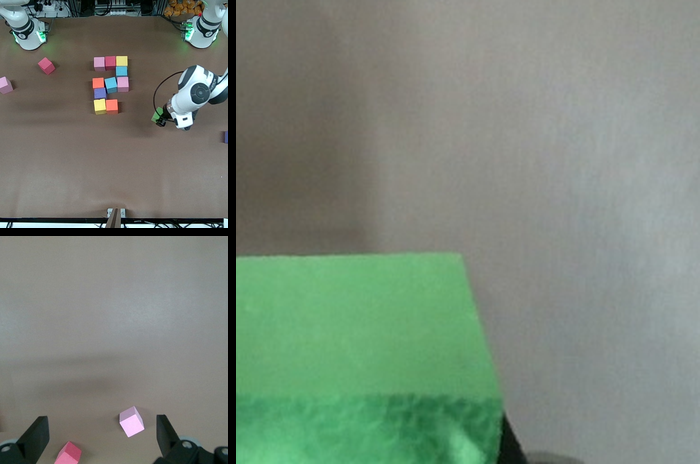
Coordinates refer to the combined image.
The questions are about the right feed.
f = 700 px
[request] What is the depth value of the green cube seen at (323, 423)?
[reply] The green cube seen at (323, 423) sits about 11.6 cm away.
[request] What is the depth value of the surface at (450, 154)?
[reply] The surface at (450, 154) sits about 22.5 cm away.
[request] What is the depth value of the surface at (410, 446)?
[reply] The surface at (410, 446) sits about 11.9 cm away.
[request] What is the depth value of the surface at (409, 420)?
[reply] The surface at (409, 420) sits about 11.8 cm away.
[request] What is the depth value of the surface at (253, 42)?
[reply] The surface at (253, 42) sits about 20.3 cm away.
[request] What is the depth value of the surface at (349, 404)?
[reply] The surface at (349, 404) sits about 11.6 cm away.
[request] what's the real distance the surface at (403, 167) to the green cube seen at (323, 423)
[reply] Close to 12.2 cm.
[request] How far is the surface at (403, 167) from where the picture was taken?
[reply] Looks like 22.6 cm.
